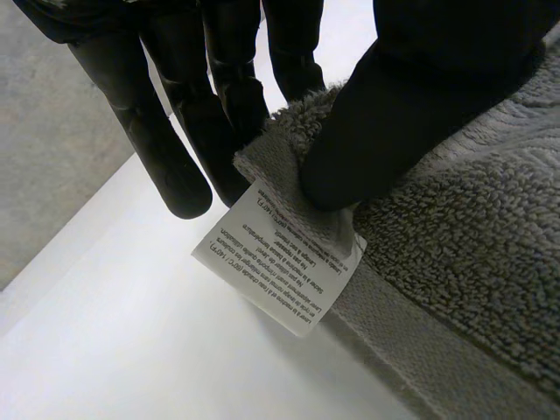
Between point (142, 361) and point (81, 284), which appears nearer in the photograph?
point (142, 361)

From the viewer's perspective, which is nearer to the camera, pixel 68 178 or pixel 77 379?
pixel 77 379

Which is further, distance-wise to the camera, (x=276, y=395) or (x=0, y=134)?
(x=0, y=134)

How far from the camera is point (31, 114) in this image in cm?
44.0

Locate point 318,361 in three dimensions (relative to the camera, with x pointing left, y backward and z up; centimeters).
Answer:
(-1.5, -13.3, -5.8)

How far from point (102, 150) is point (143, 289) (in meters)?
0.332

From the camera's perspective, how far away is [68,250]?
411mm

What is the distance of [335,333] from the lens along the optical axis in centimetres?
13.7

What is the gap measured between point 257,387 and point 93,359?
5.69 inches

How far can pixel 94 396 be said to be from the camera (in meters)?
0.200

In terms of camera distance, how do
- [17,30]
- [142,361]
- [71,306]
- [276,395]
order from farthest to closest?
[17,30]
[71,306]
[142,361]
[276,395]

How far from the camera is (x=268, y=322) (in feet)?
0.524

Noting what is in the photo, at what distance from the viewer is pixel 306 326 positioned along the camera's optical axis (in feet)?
0.390

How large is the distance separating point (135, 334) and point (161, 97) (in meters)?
0.398

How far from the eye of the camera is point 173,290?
0.722 ft

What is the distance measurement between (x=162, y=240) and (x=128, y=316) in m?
0.065

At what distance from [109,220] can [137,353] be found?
223 millimetres

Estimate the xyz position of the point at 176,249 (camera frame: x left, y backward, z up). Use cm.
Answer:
(7.7, -25.1, -2.7)

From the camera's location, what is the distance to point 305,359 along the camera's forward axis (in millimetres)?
137

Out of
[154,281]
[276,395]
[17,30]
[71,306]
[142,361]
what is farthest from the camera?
[17,30]

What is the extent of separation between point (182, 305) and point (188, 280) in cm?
1.8

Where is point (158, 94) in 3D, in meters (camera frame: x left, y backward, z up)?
(0.182, -0.509, 0.177)

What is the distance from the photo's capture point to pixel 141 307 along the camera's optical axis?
23.0cm
